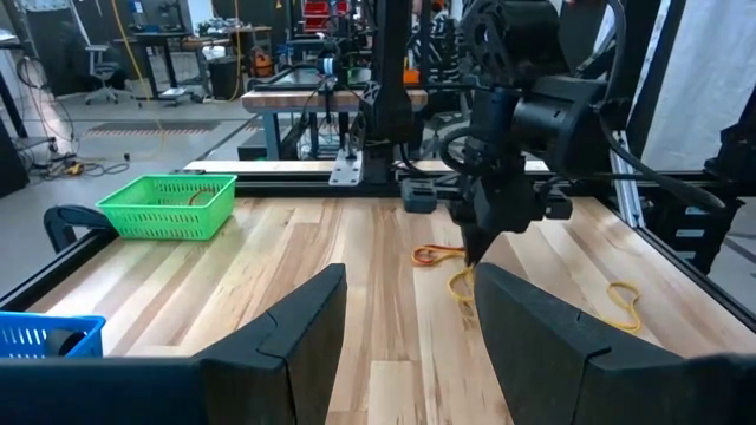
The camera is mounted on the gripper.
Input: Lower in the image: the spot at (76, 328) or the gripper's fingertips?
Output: The spot at (76, 328).
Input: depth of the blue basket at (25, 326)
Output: Around 302 mm.
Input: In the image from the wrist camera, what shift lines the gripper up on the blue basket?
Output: 294 mm to the left; 131 mm down.
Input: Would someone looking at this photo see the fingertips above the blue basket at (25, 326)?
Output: Yes.
